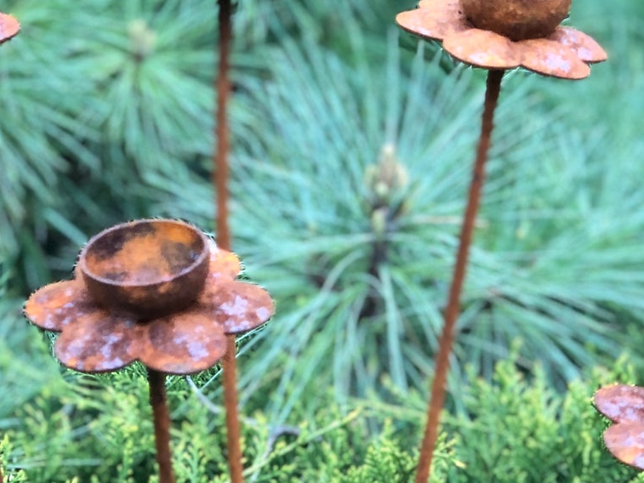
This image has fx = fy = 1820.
- Quick one: depth of the rusty flower cup at x=506, y=22?
(A) 81 cm
(B) 122 cm
- A
- What's the camera's distance to the flower petal at x=183, y=342?
(A) 146 cm
(B) 76 cm
- B
- How distant is the flower center cup at x=147, y=267 from the garden decoration at x=492, y=43?
(A) 18 cm
(B) 13 cm
- A
- Where along the depth axis is the rusty orange flower head at x=149, y=302, counting from the camera?
(A) 127 cm
(B) 76 cm
(C) 46 cm
- B
- What's the depth to point x=164, y=328?
(A) 283 cm
(B) 148 cm
(C) 77 cm
- C
- I'd like the distance from the camera to the flower center cup at x=147, y=267.
(A) 38 cm
(B) 80 cm
- B
